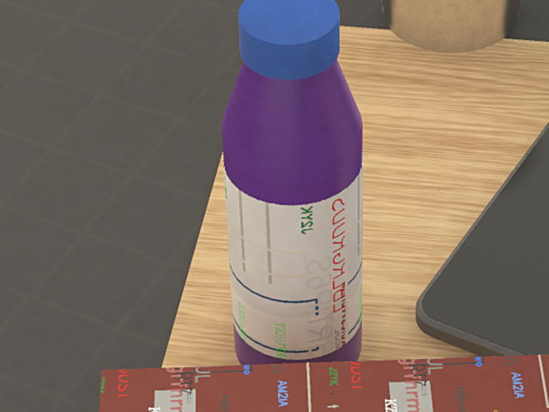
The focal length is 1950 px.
Length of the straight line joining the spot at pixel [371, 68] and the bottle at [293, 189]? No need to be exact. About 8 inches
In this image, is the bottle at [293, 189] over 16 inches away from the camera? (yes/no) Yes
Please report the distance between the lens and the spot at pixel [488, 226]. No need to be exact. About 28 inches
Give me the depth of the spot at pixel [510, 300]. No need to be exact. About 26 inches
What is the distance between the camera and the spot at pixel [303, 196]? No need to be exact. About 23 inches
Estimate, in the real 3D scene, the distance from the spot at pixel [486, 3] to the spot at pixel [488, 226]. No need to be exact. About 4 inches
